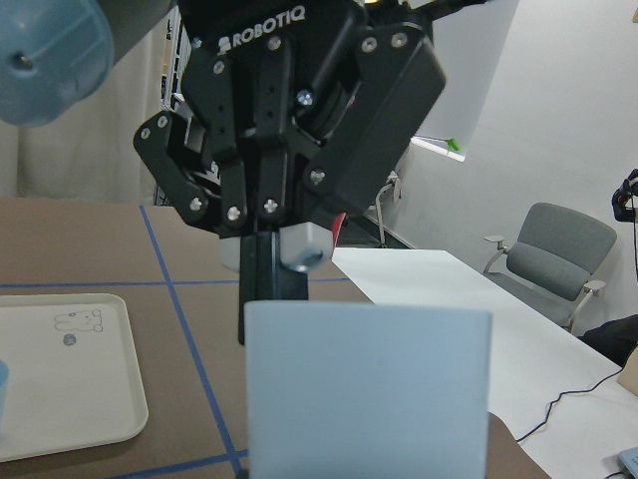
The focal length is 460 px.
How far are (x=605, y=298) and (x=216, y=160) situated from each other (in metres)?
2.693

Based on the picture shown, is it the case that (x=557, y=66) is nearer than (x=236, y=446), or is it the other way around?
(x=236, y=446)

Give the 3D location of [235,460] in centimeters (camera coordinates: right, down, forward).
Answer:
(-9.7, 25.4, 52.7)

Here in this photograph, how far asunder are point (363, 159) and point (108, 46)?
0.140 meters

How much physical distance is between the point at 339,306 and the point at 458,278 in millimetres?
1437

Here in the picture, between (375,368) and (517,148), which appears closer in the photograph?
(375,368)

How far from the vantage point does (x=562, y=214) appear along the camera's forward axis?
8.111ft

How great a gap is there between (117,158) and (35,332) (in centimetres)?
113.2

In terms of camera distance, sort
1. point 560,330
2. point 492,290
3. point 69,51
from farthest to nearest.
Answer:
point 492,290 → point 560,330 → point 69,51

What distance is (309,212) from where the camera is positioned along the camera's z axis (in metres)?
0.161

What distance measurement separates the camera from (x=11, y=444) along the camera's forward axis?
477 mm

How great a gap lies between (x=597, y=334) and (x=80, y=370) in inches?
52.84

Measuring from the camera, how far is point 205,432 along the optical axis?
554mm

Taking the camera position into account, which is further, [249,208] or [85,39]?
[85,39]

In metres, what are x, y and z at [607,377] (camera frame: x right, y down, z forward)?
(0.701, 0.341, 1.120)

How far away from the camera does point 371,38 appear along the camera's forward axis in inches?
6.34

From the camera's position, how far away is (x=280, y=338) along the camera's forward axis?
121 millimetres

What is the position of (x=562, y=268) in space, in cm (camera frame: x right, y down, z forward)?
(124.8, 15.9, 237.0)

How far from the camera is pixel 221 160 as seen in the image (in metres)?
0.181

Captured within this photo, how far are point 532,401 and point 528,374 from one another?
4.05 inches

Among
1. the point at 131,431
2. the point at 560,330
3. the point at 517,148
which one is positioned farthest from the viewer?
the point at 517,148

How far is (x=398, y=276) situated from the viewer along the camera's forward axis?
1.398 meters

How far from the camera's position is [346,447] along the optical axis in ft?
0.421
